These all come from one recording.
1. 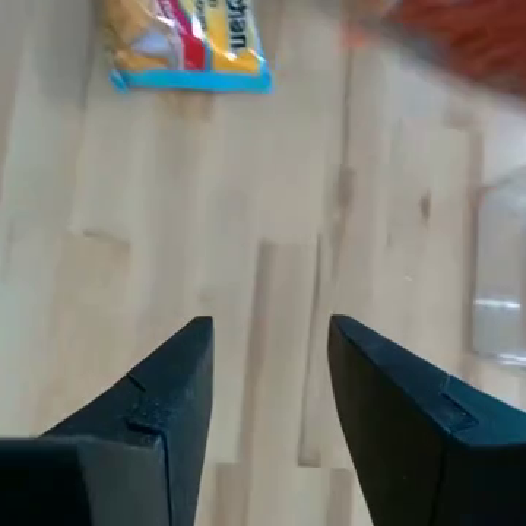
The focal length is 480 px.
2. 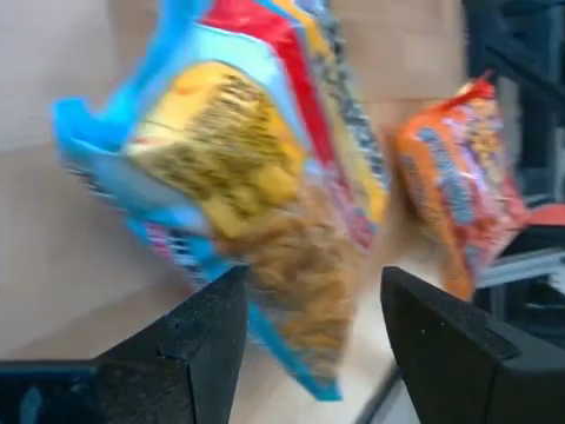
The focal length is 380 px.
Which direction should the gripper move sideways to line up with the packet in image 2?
Right
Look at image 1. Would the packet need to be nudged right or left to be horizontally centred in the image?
Right
